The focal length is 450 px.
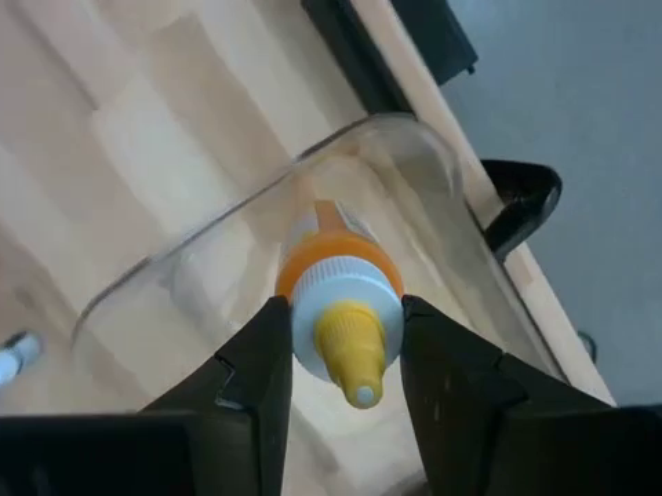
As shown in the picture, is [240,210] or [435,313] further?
[240,210]

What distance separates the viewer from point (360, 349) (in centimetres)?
8.7

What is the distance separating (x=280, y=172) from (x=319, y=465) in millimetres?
201

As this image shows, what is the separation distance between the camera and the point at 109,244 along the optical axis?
0.854 feet

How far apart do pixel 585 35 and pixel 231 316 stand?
1238 millimetres

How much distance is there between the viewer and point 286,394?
0.289 feet

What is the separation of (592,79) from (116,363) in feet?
4.221

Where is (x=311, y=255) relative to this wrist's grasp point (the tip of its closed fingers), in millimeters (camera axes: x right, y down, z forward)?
(-10, -16, 4)

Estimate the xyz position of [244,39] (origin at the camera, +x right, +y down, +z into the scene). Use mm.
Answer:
(-49, -117, 248)

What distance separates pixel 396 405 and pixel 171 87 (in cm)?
24.7

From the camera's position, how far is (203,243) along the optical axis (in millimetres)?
267

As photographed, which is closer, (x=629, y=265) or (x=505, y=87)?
(x=505, y=87)

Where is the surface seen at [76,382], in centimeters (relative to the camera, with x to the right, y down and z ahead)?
(-16.1, 8.5, 27.4)

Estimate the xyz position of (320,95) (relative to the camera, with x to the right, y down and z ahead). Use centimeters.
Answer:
(-0.6, -8.8, 25.9)

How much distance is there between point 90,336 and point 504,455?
26.9cm

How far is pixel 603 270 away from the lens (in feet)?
4.149

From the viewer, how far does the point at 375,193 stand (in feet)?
0.902

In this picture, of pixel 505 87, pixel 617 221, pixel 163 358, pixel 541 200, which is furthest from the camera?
pixel 617 221

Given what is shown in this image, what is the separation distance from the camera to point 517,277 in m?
0.300

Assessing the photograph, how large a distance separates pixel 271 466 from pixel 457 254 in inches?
9.00

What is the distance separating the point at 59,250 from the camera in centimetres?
25.7

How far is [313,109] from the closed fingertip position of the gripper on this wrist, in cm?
18.1

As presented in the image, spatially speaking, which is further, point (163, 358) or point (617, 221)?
point (617, 221)

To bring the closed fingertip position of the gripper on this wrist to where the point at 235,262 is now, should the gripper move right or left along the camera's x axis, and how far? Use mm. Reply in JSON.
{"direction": "left", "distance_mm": 64}

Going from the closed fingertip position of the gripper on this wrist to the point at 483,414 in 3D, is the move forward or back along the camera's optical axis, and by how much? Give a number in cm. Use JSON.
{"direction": "back", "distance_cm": 4.0}

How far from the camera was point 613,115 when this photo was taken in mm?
1180

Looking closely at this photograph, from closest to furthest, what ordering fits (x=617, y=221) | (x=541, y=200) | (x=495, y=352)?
1. (x=495, y=352)
2. (x=541, y=200)
3. (x=617, y=221)
